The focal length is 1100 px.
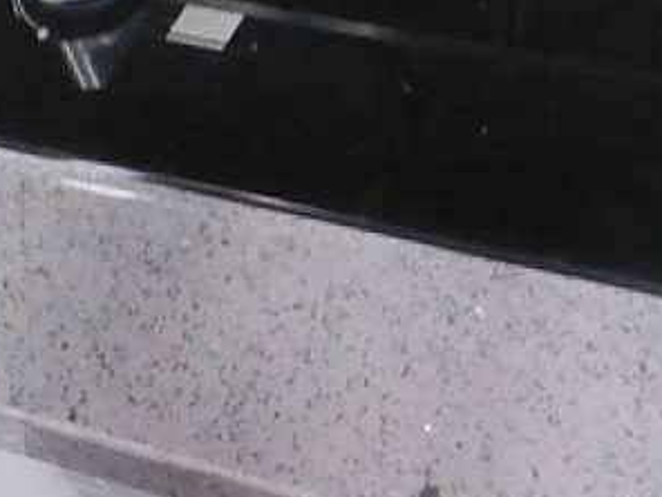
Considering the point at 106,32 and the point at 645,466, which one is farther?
the point at 106,32

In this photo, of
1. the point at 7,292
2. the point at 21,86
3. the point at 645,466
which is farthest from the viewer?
the point at 21,86

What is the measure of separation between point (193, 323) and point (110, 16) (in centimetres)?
12.2

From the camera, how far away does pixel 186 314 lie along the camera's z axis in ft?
1.06

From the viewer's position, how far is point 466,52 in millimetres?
361

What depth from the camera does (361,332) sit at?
0.32 metres

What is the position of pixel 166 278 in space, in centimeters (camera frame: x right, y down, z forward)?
(-4.9, 0.9, 32.8)

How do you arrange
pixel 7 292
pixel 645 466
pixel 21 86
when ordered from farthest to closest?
1. pixel 21 86
2. pixel 7 292
3. pixel 645 466

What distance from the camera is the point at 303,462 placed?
0.30 metres

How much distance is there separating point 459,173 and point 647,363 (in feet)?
0.26

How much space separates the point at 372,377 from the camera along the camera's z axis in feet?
1.01

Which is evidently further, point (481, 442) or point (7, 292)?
point (7, 292)

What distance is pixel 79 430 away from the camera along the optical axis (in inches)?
11.97

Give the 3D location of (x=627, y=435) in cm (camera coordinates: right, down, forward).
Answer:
(7.9, 5.0, 29.4)

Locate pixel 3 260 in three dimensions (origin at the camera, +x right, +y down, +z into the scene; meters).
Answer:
(-0.100, 0.004, 0.335)

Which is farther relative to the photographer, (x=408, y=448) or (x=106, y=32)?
(x=106, y=32)

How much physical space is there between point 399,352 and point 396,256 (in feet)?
0.10

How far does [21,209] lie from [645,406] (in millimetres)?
195

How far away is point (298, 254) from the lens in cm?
33.0

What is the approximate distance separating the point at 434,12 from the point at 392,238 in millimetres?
86

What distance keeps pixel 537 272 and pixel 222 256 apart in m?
0.09

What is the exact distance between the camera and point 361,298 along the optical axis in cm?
32.1

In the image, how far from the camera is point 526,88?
0.35 meters
